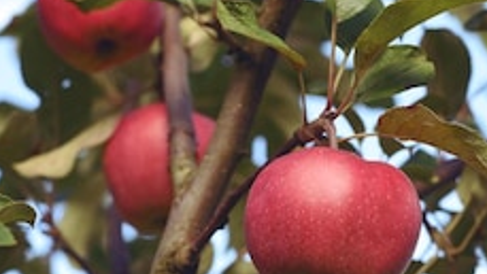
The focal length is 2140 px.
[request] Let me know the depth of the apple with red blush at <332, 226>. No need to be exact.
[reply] roughly 0.88 metres
